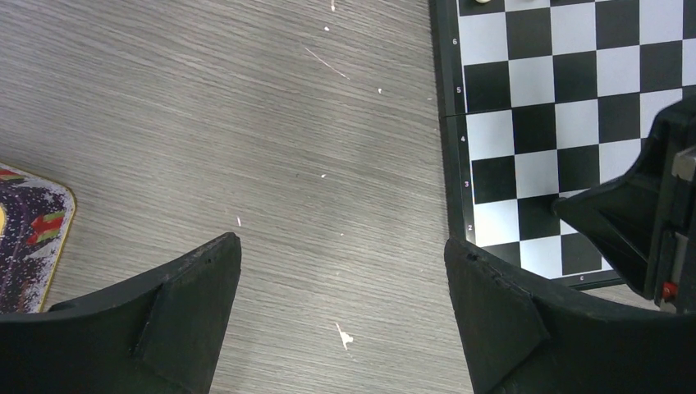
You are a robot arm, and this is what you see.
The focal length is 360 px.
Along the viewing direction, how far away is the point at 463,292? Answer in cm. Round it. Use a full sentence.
The distance between the lens and the point at 463,292 is 12 cm.
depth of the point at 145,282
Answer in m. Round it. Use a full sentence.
The camera is separated from the point at 145,282 by 0.09 m.
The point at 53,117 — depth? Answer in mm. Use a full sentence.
The point at 53,117 lies at roughly 239 mm from the camera.
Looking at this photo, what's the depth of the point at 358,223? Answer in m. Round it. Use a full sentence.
The range from the camera to the point at 358,223 is 0.26 m.
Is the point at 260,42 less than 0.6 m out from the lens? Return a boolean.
true
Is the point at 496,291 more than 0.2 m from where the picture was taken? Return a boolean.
false
